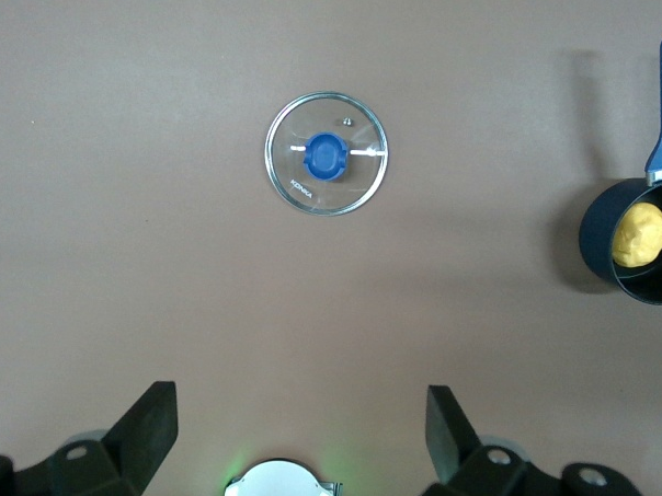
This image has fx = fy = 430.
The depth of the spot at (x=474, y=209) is 62.4cm.
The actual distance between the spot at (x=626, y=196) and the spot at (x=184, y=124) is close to 60.6cm.
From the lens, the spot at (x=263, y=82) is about 58.3cm away.
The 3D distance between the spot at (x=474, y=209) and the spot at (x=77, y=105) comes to 58.5cm.
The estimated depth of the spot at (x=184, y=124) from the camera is 59.5cm.
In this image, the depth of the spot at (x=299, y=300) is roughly 65.5cm.
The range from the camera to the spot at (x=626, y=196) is 55.7cm.
